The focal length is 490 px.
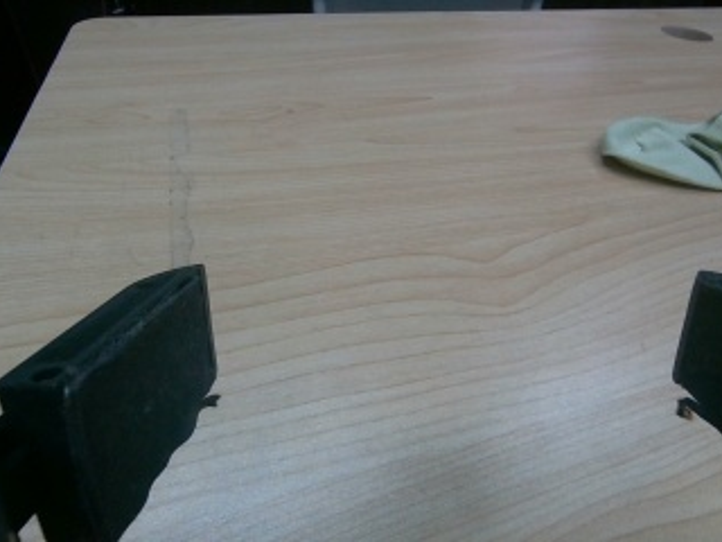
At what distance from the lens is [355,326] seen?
0.177 metres

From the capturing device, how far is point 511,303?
185 millimetres

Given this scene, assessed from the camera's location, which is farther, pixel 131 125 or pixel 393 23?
pixel 393 23

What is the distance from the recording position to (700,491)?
5.12 inches

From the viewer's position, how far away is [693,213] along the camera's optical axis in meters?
0.231

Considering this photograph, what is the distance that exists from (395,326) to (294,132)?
15.8 centimetres

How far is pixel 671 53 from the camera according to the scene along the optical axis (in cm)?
42.3

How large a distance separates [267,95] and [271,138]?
6.0 centimetres

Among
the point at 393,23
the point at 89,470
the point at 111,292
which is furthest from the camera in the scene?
the point at 393,23

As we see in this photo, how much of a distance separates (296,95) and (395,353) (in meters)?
0.220

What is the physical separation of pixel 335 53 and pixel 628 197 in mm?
256

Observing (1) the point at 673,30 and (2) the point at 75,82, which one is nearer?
(2) the point at 75,82

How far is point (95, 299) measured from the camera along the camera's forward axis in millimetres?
187

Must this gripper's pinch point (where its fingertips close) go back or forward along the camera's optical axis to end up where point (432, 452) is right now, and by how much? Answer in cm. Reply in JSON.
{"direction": "forward", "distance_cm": 2.9}

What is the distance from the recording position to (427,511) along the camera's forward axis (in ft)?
0.421

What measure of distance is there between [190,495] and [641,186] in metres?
0.249

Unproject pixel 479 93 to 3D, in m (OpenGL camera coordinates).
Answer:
(0.083, 0.124, -0.336)

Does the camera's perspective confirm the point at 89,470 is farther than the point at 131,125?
No

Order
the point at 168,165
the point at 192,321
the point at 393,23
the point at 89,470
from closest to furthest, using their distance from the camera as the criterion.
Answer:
the point at 89,470 < the point at 192,321 < the point at 168,165 < the point at 393,23

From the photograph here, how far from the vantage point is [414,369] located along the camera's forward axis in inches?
6.41

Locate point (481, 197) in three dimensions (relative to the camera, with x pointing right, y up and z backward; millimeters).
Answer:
(60, 36, -240)

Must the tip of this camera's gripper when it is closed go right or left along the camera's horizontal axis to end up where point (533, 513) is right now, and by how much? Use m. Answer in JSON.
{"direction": "right", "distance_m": 0.028}

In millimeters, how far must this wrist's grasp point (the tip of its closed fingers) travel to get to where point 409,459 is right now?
54

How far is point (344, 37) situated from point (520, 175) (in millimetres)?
243

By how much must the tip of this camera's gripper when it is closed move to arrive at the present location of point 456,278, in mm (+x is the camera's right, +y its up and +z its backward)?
(20, 4, -83)

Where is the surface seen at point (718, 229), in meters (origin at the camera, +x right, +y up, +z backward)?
(0.172, 0.020, -0.221)

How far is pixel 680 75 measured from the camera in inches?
14.85
